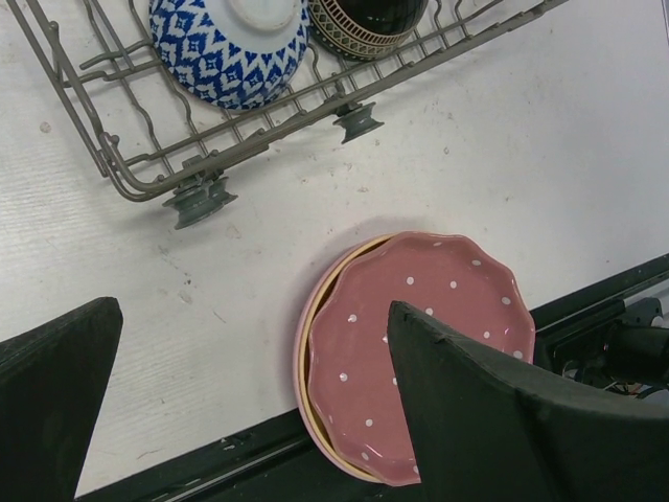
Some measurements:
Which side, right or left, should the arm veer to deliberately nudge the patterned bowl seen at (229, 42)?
left
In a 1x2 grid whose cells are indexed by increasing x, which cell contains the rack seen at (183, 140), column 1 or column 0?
column 0
